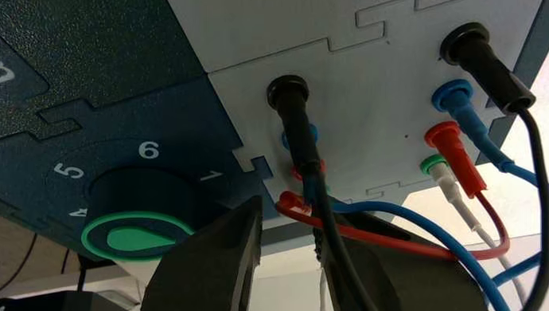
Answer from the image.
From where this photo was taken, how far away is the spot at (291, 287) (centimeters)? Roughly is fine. The spot at (291, 287) sits about 54 cm away.
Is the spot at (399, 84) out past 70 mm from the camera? yep
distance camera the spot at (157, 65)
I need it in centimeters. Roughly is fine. Around 10 cm.
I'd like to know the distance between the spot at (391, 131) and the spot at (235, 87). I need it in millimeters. They're about 69 mm apart.
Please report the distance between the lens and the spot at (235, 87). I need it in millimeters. Approximately 109 mm.
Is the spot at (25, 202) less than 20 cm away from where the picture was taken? yep
